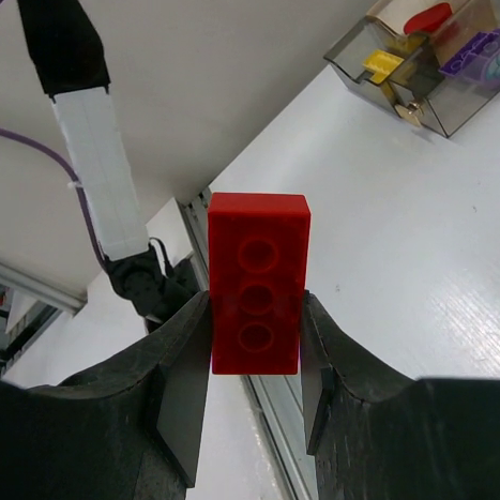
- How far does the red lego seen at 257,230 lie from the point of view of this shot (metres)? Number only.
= 0.129
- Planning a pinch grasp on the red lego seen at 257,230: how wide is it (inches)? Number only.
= 1.2
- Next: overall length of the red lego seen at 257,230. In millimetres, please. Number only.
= 63
